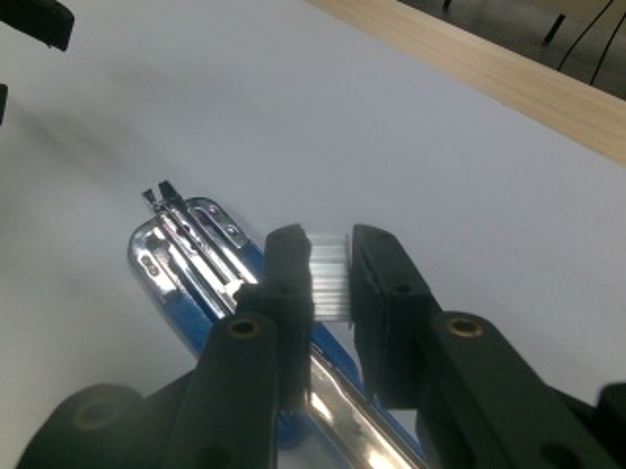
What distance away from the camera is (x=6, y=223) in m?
0.238

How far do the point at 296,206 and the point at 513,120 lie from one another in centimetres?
16.6

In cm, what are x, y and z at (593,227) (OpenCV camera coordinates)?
(15.6, -0.4, 24.5)

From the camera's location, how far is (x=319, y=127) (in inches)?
11.46

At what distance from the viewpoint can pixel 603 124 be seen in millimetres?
329

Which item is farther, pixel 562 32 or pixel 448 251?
pixel 562 32

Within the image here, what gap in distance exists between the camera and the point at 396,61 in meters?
0.338

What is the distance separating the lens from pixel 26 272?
219 millimetres

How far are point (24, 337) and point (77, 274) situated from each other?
0.127ft

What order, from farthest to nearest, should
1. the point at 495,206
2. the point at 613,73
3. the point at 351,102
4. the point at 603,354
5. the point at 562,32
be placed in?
1. the point at 562,32
2. the point at 613,73
3. the point at 351,102
4. the point at 495,206
5. the point at 603,354

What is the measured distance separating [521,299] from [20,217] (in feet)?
0.921

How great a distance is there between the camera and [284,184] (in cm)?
26.0

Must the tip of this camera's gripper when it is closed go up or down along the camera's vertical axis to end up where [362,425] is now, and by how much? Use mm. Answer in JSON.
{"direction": "down", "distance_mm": 61}

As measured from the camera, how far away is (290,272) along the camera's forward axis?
81 millimetres

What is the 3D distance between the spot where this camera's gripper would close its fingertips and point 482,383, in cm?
6.1

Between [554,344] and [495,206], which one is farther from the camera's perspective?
[495,206]

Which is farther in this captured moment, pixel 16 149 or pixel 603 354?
pixel 16 149

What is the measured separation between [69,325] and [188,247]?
2.78 inches

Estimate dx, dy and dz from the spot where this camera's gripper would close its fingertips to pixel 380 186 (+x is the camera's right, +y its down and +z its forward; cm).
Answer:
(3.8, -3.5, 14.7)

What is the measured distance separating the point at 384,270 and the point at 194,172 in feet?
0.687

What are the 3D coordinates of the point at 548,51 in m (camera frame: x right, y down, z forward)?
(0.864, -0.675, 1.606)

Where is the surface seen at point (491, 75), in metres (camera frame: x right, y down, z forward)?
(0.150, -0.134, 0.364)

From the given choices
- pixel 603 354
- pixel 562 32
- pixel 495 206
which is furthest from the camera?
pixel 562 32

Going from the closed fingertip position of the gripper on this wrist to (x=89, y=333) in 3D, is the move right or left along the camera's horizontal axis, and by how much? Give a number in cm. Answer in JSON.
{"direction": "left", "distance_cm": 11.2}

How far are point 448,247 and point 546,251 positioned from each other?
2.04 inches

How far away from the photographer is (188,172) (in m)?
0.265

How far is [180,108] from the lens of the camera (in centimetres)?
30.2
